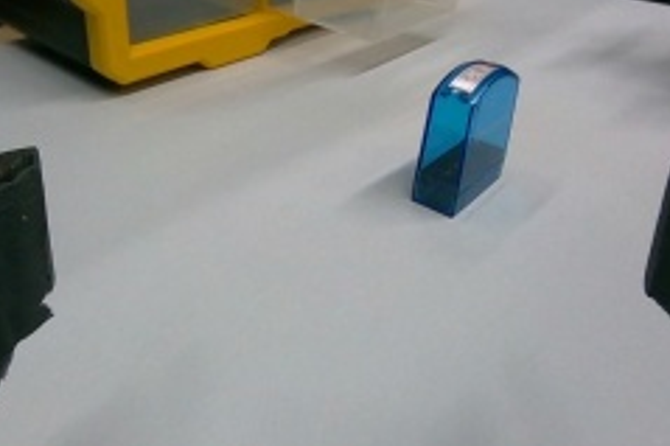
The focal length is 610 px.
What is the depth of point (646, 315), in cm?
21.6
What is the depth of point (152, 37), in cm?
37.3
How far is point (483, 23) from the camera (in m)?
0.522
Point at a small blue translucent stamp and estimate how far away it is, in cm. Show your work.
Location: (472, 110)
Endpoints: (449, 215), (482, 64)
Size in pixels = sqrt((482 - 449)**2 + (215 - 64)**2) = 155 px
Actual size ~ 6.5 cm
Distance from the camera = focal length * actual size / size in pixels = 610 * 6.5 / 155 = 25.6 cm
